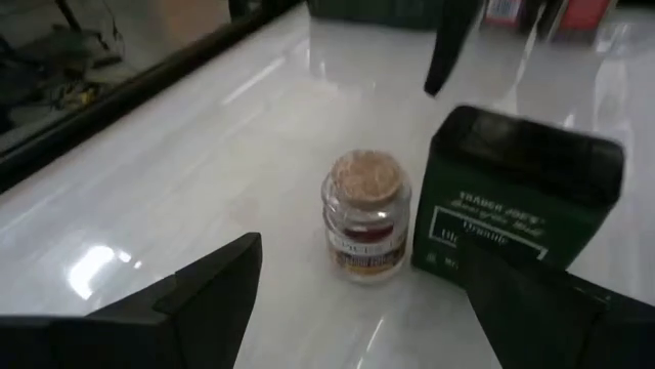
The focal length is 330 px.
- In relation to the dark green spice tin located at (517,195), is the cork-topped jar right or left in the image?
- left
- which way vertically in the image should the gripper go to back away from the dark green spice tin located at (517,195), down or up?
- down
